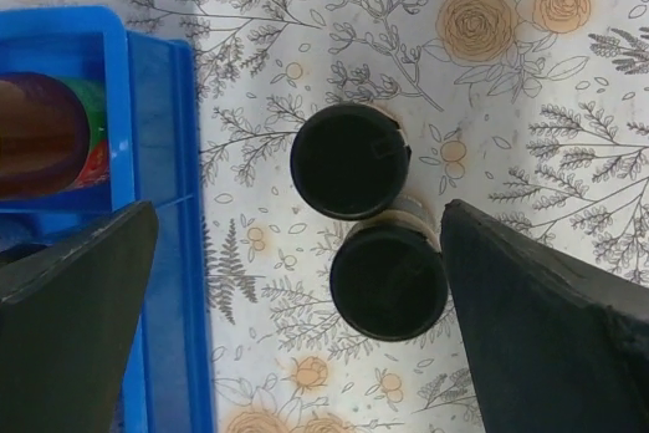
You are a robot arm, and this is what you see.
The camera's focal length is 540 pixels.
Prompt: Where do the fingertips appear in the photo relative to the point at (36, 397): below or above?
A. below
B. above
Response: B

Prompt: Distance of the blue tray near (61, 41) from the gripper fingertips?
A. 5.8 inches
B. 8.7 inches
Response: A

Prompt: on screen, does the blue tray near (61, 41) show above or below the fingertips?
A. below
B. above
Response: B

